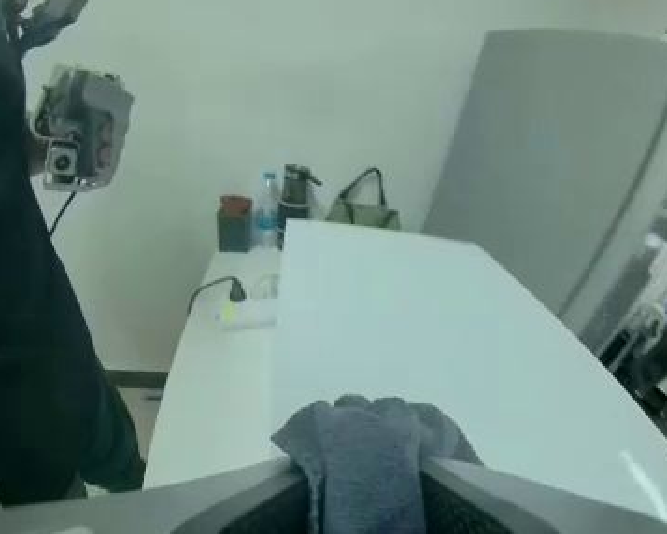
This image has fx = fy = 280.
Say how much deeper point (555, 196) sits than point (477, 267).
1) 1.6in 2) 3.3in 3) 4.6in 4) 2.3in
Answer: 3
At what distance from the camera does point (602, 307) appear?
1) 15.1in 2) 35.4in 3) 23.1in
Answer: 1
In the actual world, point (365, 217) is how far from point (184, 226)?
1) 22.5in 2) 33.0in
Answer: 1
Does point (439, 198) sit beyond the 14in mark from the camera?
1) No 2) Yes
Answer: 2
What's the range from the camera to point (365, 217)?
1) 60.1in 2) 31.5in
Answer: 2
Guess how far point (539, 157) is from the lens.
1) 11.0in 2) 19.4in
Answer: 2
